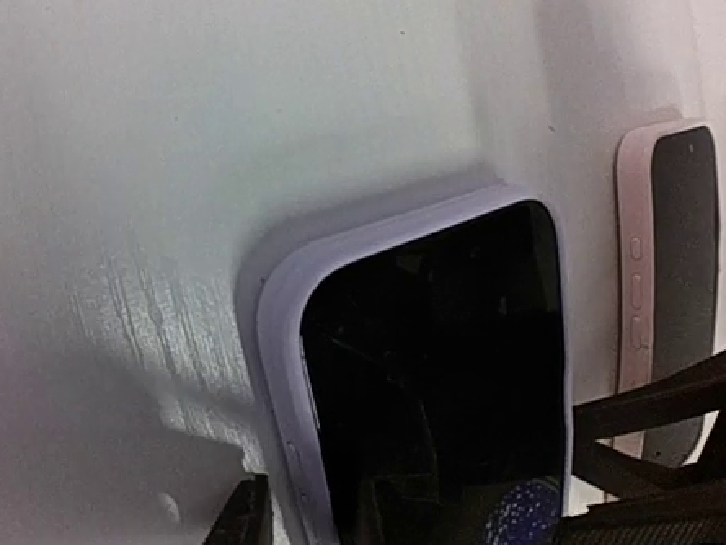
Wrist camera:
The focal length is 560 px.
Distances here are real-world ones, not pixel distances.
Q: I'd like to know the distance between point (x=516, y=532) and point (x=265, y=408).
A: ~7.9 centimeters
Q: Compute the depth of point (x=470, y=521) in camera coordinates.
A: ~12.0 centimeters
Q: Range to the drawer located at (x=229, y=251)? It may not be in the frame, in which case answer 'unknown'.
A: unknown
